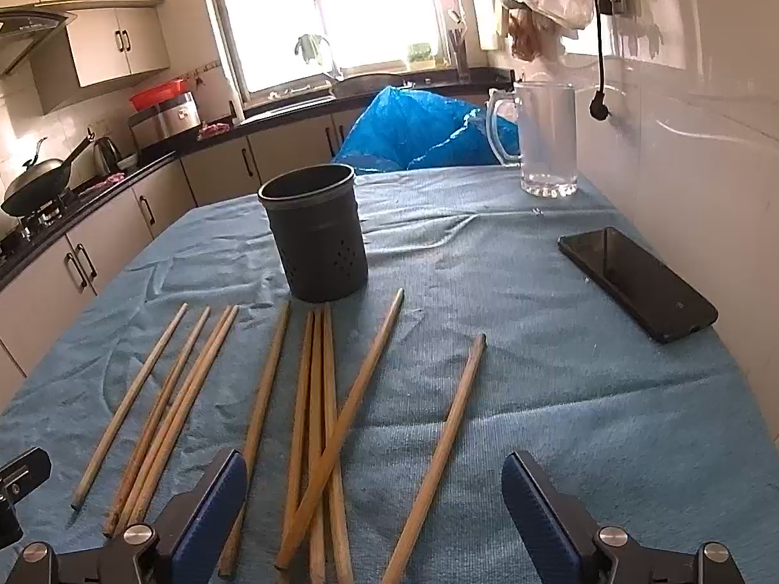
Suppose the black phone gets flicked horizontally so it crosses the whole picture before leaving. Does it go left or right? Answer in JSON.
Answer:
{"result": "left"}
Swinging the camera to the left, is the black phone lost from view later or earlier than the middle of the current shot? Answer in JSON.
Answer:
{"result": "earlier"}
